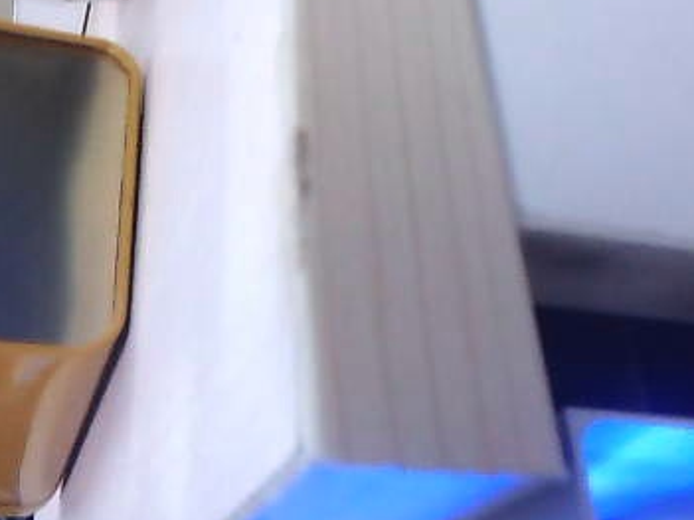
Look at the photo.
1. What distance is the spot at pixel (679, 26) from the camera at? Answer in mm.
about 119 mm
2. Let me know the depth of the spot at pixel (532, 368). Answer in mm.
about 87 mm
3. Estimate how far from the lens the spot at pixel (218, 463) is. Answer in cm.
about 10.4 cm
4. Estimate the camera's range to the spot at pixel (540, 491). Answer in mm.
about 89 mm
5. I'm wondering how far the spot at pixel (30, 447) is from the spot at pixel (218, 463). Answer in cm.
about 14.2 cm
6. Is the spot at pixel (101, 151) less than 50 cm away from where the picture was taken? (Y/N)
Y
